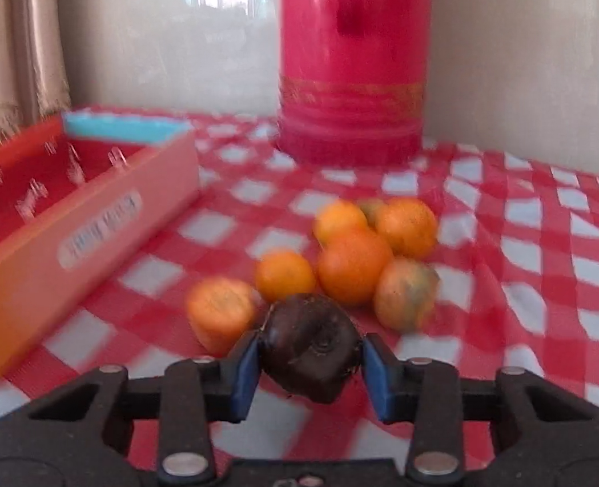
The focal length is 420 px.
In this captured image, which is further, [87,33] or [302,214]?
[87,33]

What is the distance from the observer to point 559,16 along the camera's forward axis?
35.5cm

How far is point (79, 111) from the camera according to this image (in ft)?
1.988

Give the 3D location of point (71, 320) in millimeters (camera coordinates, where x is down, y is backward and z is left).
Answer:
(44, -219, 132)

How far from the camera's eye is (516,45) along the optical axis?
1.294ft

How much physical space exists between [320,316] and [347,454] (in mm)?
66

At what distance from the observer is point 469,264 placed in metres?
0.259

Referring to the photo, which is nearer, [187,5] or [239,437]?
[239,437]

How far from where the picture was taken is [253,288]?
0.690 ft

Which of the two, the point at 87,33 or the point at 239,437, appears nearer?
the point at 239,437

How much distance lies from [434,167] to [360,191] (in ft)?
0.324

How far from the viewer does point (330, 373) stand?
121 mm

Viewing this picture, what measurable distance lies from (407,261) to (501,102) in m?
0.334

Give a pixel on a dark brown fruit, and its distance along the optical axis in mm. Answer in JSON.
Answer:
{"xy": [312, 351], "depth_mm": 124}

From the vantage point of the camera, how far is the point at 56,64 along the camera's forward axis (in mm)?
610

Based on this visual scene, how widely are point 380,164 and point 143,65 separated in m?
0.450

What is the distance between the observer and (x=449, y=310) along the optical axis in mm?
223

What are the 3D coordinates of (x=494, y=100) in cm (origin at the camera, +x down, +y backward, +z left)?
(-16.6, -43.7, -22.5)
